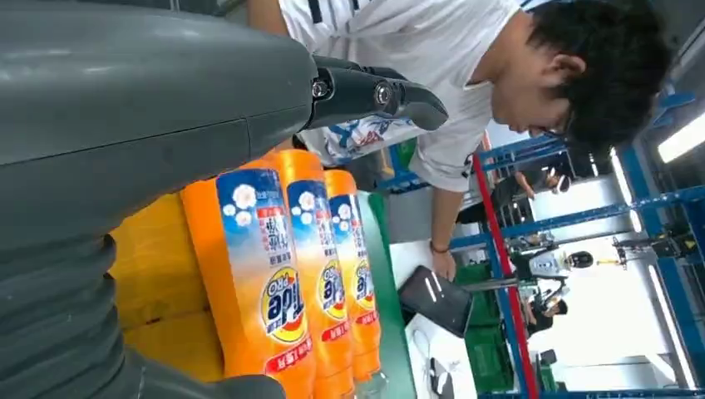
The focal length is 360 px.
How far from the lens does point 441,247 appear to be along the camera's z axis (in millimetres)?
1082

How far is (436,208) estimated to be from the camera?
3.475ft

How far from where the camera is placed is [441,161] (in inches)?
37.32
